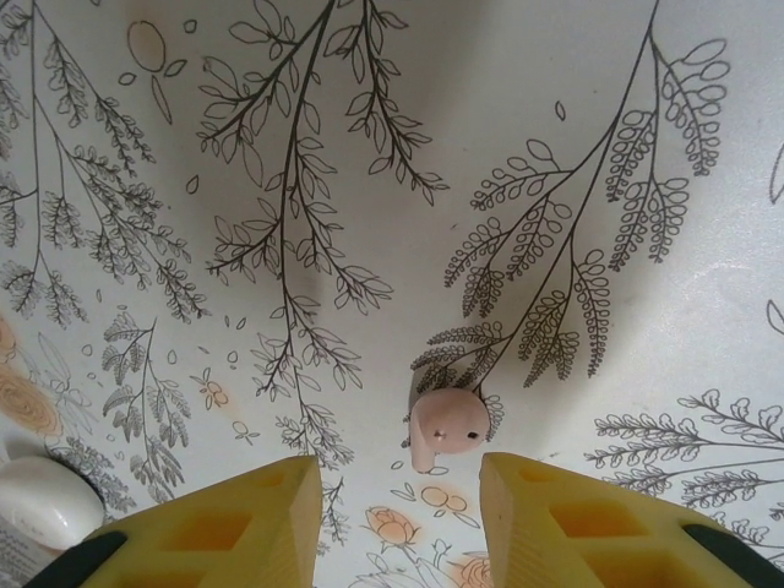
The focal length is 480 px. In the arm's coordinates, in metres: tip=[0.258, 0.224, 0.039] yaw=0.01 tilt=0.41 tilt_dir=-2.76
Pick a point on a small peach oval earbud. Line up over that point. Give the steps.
Small peach oval earbud: at (450, 419)
Going straight down, the gripper lands at: (430, 410)
Gap right in the image ≈ 0.004 m
Gap up in the image ≈ 0.000 m
Image right, in the arm's axes = (cos(yaw), sin(yaw)) = (cos(0.01), sin(0.01)) = (1.000, 0.010)
Image up, in the arm's axes = (-sin(yaw), cos(yaw)) = (-0.010, 1.000)
Move = gap right × image right + gap up × image up = 0.004 × (1.000, 0.010) + 0.000 × (-0.010, 1.000) = (0.004, 0.000) m
Goal = tip + move = (0.258, 0.224) + (0.004, 0.000) = (0.262, 0.224) m
Distance to move = √(0.004² + 0.000²) = 0.004 m
Lined up before moving (within 0.02 m)? 0.004 < 0.02, so yes
